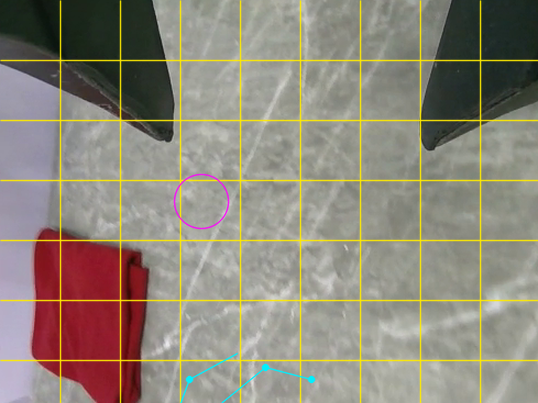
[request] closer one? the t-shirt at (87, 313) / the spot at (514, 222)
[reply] the spot at (514, 222)
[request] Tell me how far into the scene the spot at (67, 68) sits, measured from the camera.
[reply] about 0.084 m
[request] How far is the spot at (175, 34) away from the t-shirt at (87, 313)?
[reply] about 0.395 m
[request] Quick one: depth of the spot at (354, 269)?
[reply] about 0.363 m
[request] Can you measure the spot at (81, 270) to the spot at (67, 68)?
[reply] about 0.582 m
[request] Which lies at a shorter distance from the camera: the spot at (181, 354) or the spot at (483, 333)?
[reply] the spot at (483, 333)
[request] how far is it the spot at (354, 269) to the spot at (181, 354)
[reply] about 0.263 m
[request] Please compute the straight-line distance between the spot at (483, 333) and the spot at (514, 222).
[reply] about 0.080 m
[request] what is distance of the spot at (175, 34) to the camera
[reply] about 0.520 m
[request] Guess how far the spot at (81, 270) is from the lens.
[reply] about 0.609 m
